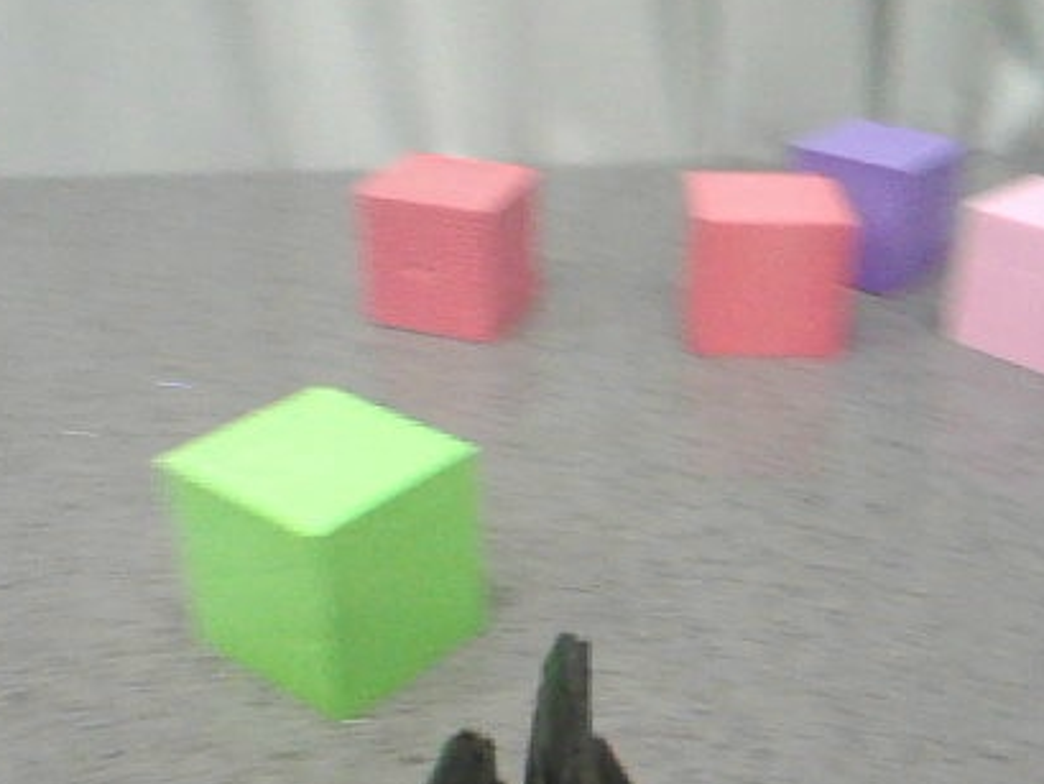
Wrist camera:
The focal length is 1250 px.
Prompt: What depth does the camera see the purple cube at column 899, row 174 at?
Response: About 56.0 cm.

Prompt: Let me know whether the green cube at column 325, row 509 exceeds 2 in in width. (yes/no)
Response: Yes.

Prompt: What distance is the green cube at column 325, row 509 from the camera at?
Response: About 31.3 cm.

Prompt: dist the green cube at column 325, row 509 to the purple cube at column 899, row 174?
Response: About 36.2 cm.

